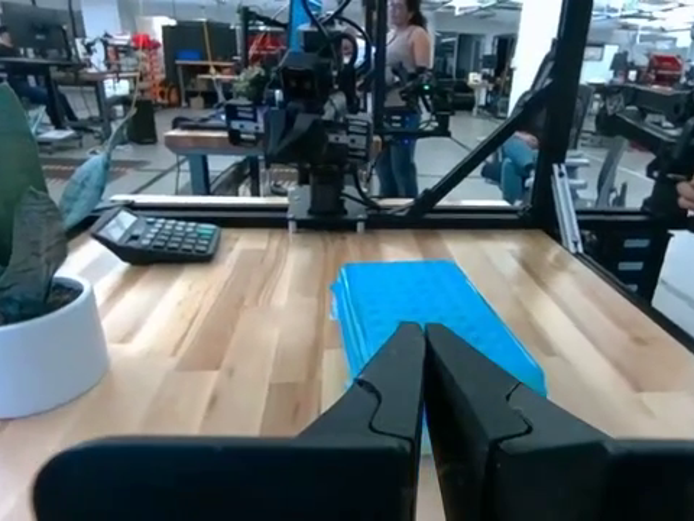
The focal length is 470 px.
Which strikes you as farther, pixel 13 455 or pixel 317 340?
pixel 317 340

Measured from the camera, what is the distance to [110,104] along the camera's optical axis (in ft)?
14.190

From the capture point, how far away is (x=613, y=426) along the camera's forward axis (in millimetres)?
342

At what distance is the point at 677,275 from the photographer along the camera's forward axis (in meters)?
2.882

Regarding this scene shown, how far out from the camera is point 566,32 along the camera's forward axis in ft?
2.257

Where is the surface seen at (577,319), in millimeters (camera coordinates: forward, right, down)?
(501, 258, 65)

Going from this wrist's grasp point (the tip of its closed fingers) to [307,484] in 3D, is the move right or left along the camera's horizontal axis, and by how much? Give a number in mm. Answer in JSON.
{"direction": "left", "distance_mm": 23}

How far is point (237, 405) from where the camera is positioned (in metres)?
0.379

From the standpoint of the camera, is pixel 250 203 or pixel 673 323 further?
pixel 250 203

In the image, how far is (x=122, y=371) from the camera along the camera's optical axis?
42.5cm

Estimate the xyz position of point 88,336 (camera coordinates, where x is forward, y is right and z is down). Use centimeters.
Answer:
(39.7, -20.8, 6.2)

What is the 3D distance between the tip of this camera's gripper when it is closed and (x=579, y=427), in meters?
0.051

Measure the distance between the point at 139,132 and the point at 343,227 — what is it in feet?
15.515

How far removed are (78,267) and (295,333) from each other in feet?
1.123

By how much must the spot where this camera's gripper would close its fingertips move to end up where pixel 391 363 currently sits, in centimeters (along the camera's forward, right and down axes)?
(-2.7, -1.2, -0.2)

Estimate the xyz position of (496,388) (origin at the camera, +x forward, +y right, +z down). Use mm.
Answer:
(70, 23, 20)

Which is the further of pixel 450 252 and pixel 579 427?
pixel 450 252

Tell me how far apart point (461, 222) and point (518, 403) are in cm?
76.4

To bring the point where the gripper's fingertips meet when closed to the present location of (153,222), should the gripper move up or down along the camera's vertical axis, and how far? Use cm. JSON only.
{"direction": "up", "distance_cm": 7.7}

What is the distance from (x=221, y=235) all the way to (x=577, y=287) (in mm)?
535

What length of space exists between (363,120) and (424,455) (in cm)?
41.4

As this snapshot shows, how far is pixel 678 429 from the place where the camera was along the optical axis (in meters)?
0.336

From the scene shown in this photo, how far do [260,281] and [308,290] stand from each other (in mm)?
67

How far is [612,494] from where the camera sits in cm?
3.4

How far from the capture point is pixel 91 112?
14.740 ft

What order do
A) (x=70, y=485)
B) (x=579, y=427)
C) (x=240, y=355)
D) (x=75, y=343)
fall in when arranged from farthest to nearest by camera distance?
(x=240, y=355) > (x=75, y=343) > (x=579, y=427) > (x=70, y=485)

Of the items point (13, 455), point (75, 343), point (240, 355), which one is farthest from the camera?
point (240, 355)
